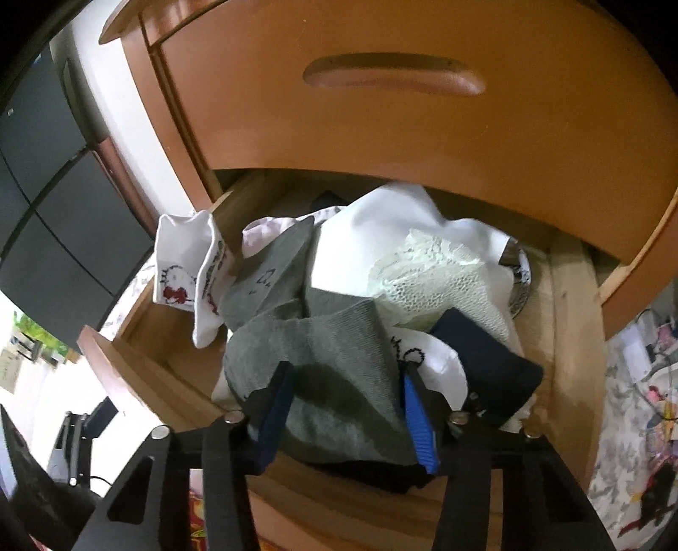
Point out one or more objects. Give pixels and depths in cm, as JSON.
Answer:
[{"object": "grey underwear", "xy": [334, 381], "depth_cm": 11.9}, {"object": "open drawer", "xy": [140, 394], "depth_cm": 10.4}]

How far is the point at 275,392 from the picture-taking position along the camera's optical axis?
92 mm

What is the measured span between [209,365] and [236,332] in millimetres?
88

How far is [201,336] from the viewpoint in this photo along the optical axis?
0.181 meters

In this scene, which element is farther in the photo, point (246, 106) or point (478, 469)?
point (246, 106)

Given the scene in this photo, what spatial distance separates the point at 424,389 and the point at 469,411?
0.206ft

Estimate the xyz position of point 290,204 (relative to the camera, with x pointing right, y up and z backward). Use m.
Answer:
(-0.068, 0.120, -0.311)

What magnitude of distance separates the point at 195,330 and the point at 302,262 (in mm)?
99

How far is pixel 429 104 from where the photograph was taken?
10.4 cm

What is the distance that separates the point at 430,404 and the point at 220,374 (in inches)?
6.80

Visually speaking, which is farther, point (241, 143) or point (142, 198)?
point (142, 198)

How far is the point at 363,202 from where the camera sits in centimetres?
17.8

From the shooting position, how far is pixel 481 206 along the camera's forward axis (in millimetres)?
238

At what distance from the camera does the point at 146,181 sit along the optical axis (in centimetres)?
98.4

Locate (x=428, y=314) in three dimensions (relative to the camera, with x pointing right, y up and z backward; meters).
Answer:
(0.044, -0.008, -0.130)

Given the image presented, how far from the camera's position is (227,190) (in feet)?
0.798

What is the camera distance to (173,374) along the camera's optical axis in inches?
7.86

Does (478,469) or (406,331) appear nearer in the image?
(478,469)
